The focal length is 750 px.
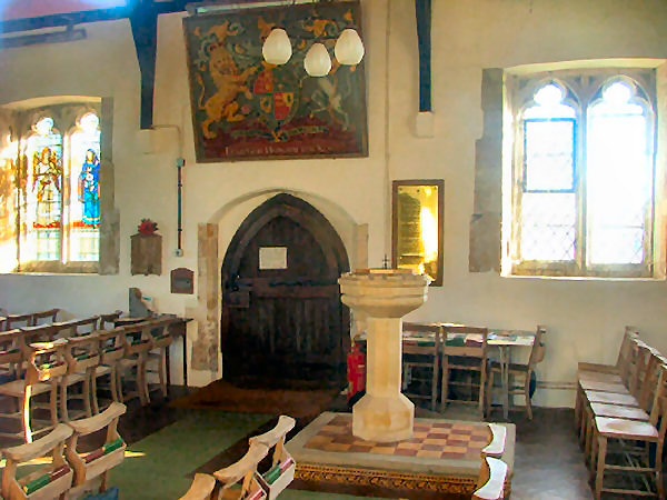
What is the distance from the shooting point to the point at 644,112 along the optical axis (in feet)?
24.2

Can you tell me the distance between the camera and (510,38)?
727 centimetres

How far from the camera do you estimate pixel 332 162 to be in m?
7.77

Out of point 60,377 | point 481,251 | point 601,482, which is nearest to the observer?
point 601,482

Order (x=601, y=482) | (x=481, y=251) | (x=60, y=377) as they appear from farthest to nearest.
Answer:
(x=481, y=251)
(x=60, y=377)
(x=601, y=482)

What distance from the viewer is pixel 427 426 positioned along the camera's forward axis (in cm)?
578

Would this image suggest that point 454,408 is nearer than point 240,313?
Yes

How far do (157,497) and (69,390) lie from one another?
3276 millimetres

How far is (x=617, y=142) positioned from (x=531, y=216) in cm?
109

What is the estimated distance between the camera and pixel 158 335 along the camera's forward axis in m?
7.83

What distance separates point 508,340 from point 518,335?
34 cm

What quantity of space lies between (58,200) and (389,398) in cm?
559

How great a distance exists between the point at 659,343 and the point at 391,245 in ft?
8.71

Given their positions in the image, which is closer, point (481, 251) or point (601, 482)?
point (601, 482)

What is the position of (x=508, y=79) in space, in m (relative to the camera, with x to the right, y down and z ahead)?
(1.76, -1.72, 7.58)

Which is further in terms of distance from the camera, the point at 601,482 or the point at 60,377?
the point at 60,377

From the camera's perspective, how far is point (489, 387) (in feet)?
22.2

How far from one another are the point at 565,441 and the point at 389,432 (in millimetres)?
1599

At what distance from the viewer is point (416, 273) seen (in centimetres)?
529

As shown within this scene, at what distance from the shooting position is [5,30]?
347 inches

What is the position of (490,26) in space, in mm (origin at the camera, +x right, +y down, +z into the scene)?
(1530, -2178, 7316)

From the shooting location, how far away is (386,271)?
5.31 metres

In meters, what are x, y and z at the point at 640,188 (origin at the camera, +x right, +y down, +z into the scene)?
(3.01, -0.60, 7.36)
